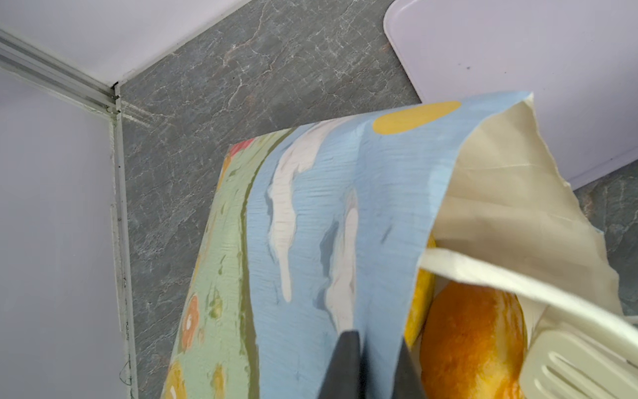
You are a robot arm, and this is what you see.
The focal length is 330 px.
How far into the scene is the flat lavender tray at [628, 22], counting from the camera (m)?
0.263 m
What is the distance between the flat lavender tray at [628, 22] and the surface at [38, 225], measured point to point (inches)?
27.6 in
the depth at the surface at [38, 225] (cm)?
48.2 cm
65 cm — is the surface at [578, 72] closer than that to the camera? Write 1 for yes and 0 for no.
1
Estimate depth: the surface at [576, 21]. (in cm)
28.3 cm
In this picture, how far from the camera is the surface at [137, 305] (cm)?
46.2 cm
